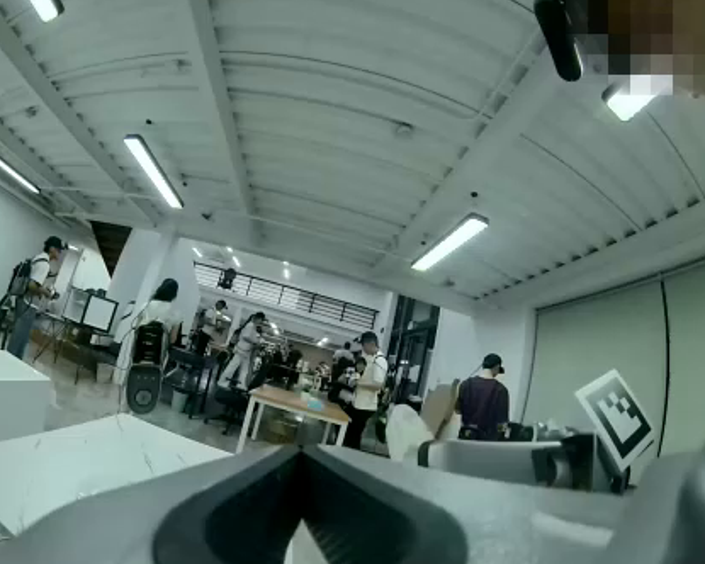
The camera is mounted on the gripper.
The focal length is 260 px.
Estimate the true distance between the table seen at (75, 459) and the point at (286, 104).
[a] 1258 centimetres
[b] 715 centimetres
[c] 231 centimetres
[d] 406 centimetres
-> c
is the point at (425, 235) more distant from the lens than the table seen at (75, 459)
[a] Yes
[b] No
-> a
which one is more distant the point at (410, 240) or the point at (136, 123)
[a] the point at (136, 123)
[b] the point at (410, 240)
-> b
does the point at (276, 170) sit further than 600 centimetres away from the lens
[a] No
[b] Yes
-> a
closest to cam between the point at (97, 236) and the point at (286, 104)?
[a] the point at (286, 104)
[b] the point at (97, 236)
-> a
How far does the point at (340, 114) lie from the point of view of this shot?
[a] 106 centimetres
[b] 181 centimetres
[c] 310 centimetres
-> b
